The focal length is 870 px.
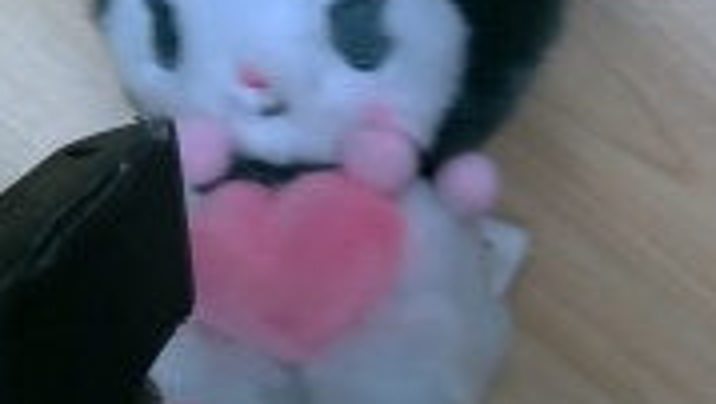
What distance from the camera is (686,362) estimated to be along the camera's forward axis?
0.159m

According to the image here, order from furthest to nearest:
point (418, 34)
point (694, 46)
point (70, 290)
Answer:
point (694, 46) > point (418, 34) > point (70, 290)

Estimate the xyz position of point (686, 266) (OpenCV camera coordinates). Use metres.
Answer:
(0.062, 0.012, 0.158)

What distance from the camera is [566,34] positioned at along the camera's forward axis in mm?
159

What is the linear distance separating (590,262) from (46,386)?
11.1cm

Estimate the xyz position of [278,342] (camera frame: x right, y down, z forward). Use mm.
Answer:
(-10, 18, 121)

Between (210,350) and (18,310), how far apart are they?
0.057 metres

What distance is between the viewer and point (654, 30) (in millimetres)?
156

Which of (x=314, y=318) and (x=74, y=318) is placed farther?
(x=314, y=318)

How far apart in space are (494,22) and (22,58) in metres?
0.099

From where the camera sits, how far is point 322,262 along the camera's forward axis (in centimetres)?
11.9

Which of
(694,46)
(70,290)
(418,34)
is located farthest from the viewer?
(694,46)

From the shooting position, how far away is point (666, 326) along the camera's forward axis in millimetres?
160

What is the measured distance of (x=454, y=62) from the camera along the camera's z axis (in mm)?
117

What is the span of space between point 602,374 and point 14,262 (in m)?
0.119

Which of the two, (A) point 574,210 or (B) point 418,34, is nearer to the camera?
(B) point 418,34

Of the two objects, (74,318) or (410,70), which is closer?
(74,318)

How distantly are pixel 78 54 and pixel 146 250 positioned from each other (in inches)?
3.82

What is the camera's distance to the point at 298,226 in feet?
0.391

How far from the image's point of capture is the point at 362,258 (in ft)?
0.391

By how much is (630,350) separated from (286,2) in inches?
3.66

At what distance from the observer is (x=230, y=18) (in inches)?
4.71

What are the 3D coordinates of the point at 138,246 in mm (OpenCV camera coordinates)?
(-20, 4, 85)
